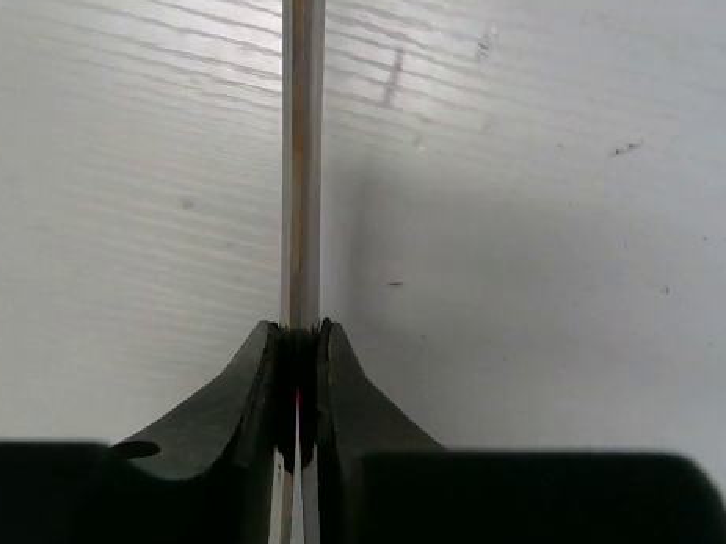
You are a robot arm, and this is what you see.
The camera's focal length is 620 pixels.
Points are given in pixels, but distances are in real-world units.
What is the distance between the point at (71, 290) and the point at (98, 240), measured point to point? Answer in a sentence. I'd say 17 mm.
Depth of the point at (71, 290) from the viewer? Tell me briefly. 173 mm.
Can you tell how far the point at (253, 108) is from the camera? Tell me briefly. Roughly 164 mm.
